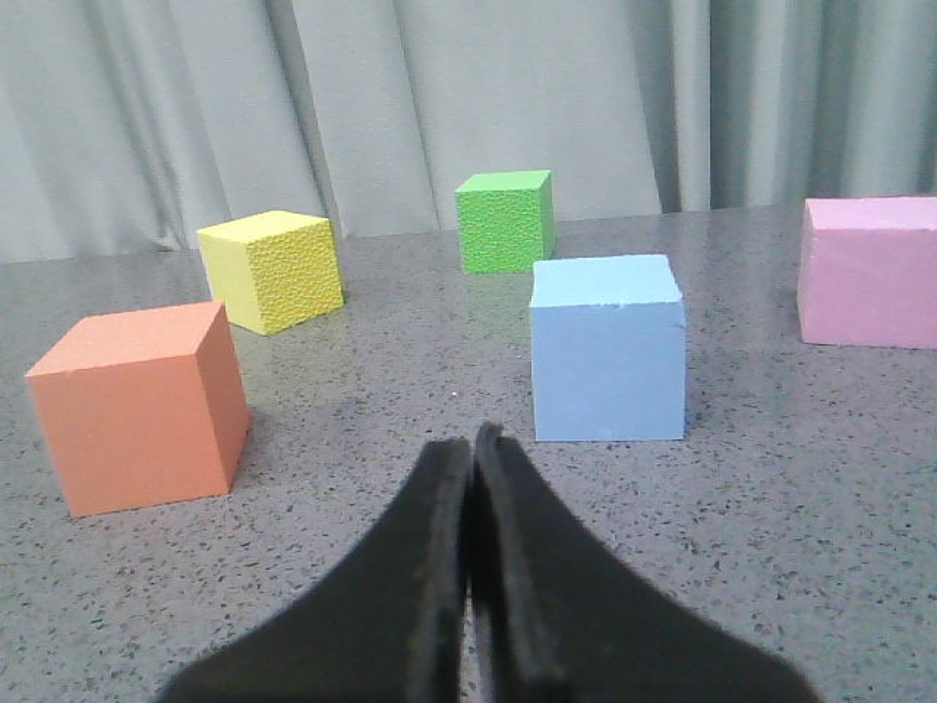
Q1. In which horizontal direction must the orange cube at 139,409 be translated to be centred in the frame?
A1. right

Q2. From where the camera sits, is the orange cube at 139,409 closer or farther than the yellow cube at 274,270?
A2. closer

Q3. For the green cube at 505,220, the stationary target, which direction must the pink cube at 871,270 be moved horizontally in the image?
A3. left

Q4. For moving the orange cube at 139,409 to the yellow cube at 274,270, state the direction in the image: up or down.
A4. up

